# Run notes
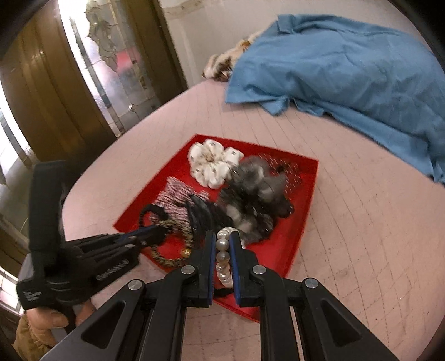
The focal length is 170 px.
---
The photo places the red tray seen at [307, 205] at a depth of 7.8 inches.
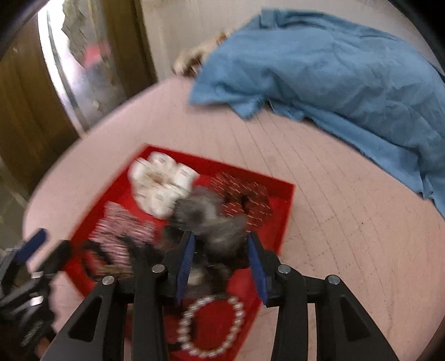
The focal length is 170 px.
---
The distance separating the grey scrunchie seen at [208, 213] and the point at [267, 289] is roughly 3.1 inches.
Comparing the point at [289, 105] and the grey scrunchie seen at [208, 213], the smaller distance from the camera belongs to the grey scrunchie seen at [208, 213].
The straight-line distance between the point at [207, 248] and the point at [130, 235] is 3.7 inches.
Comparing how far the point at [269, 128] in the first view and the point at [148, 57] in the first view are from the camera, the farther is the point at [148, 57] in the first view.
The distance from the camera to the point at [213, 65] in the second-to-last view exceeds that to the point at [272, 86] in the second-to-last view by 7.2 inches.
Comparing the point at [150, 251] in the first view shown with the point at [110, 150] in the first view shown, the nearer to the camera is the point at [150, 251] in the first view shown.
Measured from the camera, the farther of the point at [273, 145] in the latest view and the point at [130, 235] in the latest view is the point at [273, 145] in the latest view.
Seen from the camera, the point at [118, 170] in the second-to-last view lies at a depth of 14.9 inches.
